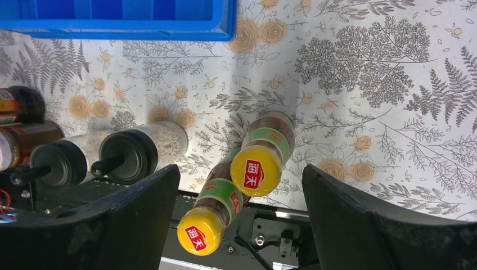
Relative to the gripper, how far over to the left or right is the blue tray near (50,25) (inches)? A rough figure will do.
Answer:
9 inches left.
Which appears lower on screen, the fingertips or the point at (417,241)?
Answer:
The point at (417,241).
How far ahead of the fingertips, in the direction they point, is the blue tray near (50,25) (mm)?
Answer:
201 millimetres.
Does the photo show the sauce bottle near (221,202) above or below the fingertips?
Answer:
Below.
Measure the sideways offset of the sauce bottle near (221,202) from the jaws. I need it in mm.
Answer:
15 millimetres left.
